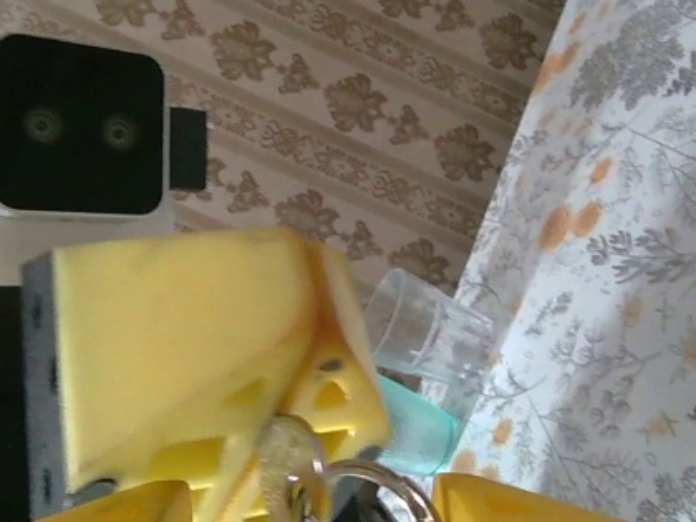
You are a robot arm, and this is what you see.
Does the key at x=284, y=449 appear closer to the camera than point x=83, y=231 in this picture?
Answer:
Yep
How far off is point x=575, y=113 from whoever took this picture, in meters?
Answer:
0.562 m
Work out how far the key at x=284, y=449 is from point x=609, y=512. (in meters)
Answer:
0.310 m
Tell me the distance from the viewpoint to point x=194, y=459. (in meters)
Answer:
0.083 m
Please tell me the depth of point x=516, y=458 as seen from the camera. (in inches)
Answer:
17.3 in
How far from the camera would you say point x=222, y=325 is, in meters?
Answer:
0.078 m
